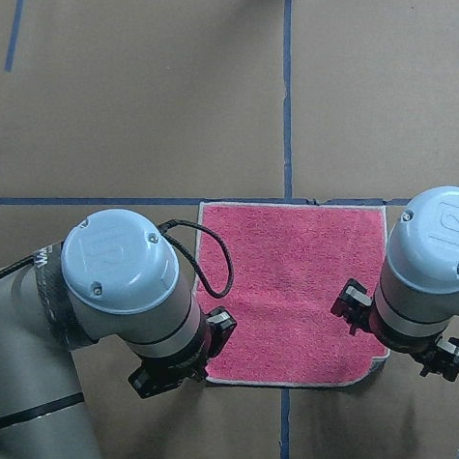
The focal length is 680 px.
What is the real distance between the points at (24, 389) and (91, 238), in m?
0.121
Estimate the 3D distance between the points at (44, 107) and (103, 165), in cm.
12.6
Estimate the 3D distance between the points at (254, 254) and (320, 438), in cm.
24.5
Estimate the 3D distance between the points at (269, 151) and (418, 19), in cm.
31.7
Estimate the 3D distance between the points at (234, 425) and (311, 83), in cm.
49.5
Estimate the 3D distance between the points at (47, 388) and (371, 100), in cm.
63.2
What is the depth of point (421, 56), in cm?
98.3
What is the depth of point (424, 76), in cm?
97.2
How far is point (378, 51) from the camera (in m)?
0.982
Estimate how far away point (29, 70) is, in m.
0.971
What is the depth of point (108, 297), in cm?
47.9
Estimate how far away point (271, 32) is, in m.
0.992
